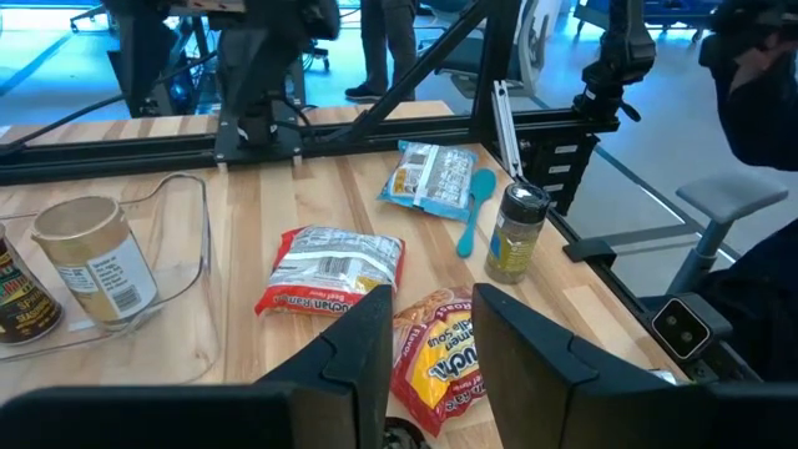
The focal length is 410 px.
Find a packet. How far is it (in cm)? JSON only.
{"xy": [428, 185], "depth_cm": 51.7}
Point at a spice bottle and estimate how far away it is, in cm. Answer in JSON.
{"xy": [525, 200], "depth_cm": 38.2}
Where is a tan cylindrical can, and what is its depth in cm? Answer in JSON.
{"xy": [84, 237], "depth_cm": 30.1}
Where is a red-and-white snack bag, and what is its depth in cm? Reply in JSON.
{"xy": [437, 378], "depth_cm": 29.9}
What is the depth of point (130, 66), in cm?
27.9
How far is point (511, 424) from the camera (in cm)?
8.0
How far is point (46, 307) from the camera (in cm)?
35.6
